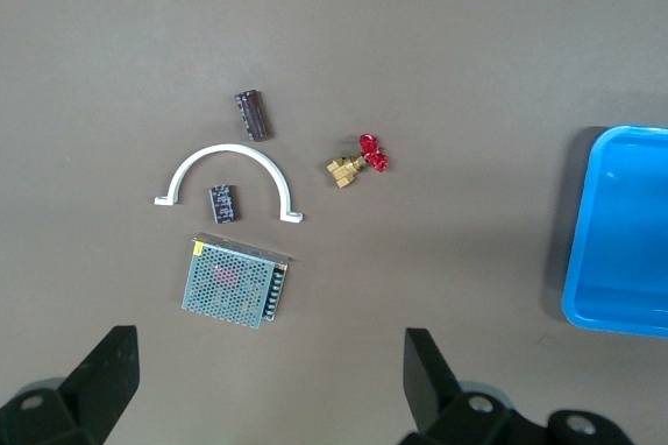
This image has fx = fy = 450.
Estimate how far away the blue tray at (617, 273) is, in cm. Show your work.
True span ≈ 26.2 cm
Opposite edges: (615, 127), (615, 331)
Apparent span = 331 − 127 = 204 px
Depth = focal length × true span / apparent span = 450 × 26.2 / 204 = 57.8 cm
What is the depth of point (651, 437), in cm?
62.6
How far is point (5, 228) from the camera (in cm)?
65.4
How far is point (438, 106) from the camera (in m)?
0.58
